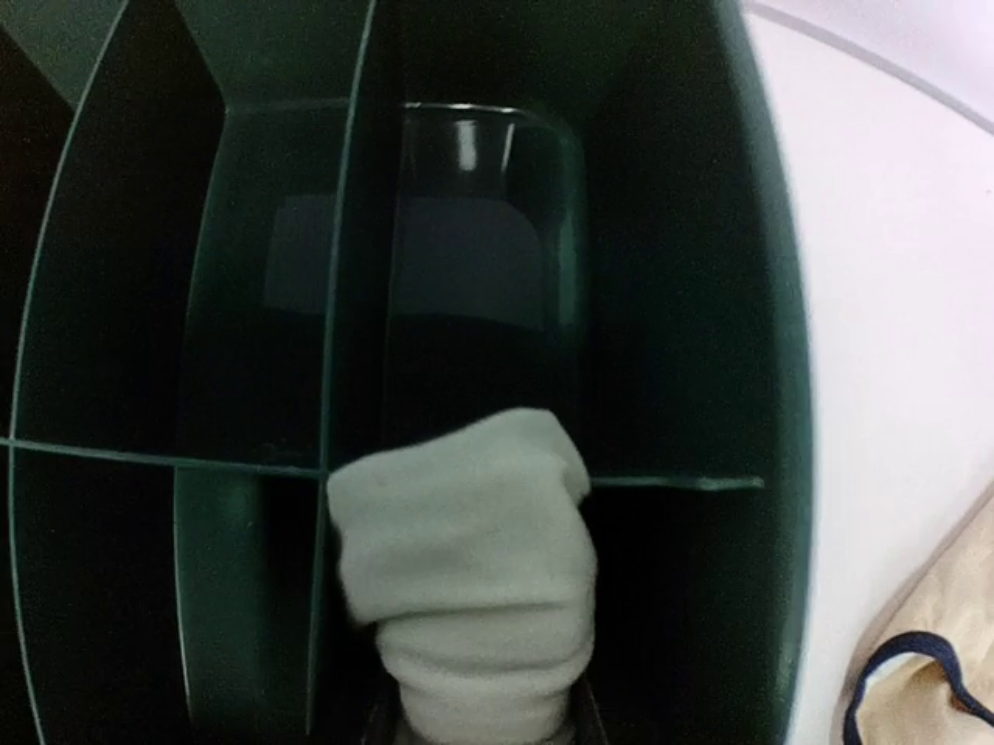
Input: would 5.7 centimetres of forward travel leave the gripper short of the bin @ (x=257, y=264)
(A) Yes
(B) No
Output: A
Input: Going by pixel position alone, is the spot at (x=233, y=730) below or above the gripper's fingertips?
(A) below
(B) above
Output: A
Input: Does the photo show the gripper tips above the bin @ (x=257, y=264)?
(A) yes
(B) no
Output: B
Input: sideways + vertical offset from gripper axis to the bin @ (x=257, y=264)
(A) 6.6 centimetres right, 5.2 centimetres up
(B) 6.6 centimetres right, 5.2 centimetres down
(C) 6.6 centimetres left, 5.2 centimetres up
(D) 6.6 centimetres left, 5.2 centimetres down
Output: C
